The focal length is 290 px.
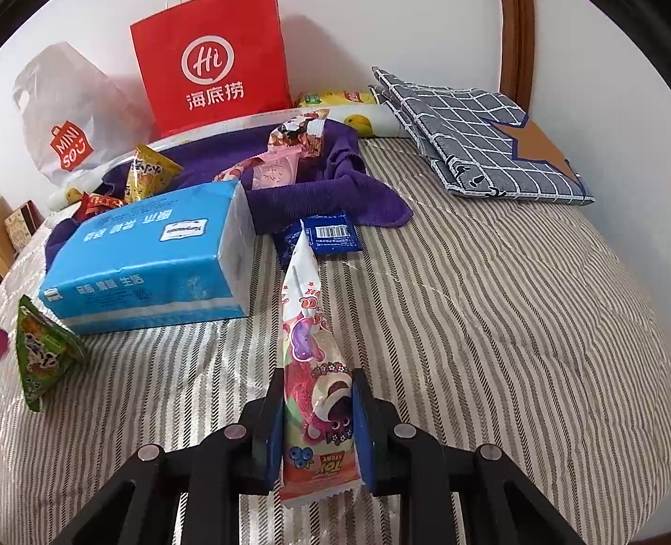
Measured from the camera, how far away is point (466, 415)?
120 mm

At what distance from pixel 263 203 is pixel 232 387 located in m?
0.136

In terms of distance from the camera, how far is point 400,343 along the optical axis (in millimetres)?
152

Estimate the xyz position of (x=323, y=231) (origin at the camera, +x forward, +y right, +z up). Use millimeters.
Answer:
(204, -9, 29)

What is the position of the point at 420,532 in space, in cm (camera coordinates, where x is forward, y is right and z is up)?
(3.9, 1.9, -5.2)

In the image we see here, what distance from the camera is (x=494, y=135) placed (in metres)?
0.341

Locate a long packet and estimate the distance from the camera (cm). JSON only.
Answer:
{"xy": [310, 367], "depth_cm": 10.0}

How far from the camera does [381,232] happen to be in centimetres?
22.7

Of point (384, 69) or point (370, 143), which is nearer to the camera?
point (370, 143)

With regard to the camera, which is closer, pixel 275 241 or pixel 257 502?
pixel 257 502

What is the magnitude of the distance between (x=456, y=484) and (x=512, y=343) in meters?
0.118

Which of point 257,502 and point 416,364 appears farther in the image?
point 416,364

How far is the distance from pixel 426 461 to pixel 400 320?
0.352ft

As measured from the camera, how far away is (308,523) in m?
0.087

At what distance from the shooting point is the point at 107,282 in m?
0.126

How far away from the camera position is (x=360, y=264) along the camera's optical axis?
0.655 feet

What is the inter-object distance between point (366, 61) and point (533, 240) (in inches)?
17.73

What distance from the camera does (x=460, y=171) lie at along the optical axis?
0.823 ft
